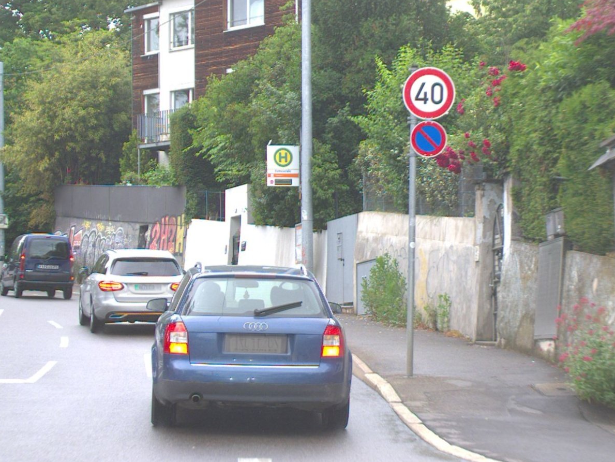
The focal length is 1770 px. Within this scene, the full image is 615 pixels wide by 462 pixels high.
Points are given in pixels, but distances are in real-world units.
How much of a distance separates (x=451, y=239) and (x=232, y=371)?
53.3 ft

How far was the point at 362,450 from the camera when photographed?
1399 cm

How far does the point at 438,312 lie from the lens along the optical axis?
29975mm

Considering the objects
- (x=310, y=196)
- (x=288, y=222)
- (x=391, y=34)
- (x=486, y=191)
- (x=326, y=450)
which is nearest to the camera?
(x=326, y=450)

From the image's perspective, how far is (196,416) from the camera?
1512 cm

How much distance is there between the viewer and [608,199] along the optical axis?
815 inches

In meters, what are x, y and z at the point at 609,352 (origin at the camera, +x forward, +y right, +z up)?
(18.07, 3.07, -1.23)

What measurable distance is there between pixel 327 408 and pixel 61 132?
54.1m

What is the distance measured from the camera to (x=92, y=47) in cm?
6963

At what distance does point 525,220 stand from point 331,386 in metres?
11.4

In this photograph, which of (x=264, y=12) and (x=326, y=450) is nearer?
(x=326, y=450)

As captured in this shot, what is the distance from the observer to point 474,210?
29.1 meters

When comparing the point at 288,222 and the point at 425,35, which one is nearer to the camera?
the point at 425,35

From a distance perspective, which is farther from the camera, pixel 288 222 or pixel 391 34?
pixel 288 222

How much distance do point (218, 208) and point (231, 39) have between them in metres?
11.1

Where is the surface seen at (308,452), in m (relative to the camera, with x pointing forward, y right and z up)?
(13.78, 0.01, -1.71)

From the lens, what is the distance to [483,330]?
88.7ft

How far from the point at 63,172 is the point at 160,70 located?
17.5ft

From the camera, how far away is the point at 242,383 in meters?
14.1

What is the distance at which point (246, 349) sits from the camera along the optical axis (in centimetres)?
1427

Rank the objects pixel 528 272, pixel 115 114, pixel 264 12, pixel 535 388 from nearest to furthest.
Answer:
pixel 535 388, pixel 528 272, pixel 264 12, pixel 115 114

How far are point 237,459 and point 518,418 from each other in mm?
4683

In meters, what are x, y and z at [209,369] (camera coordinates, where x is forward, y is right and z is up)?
(14.27, -0.79, -1.10)
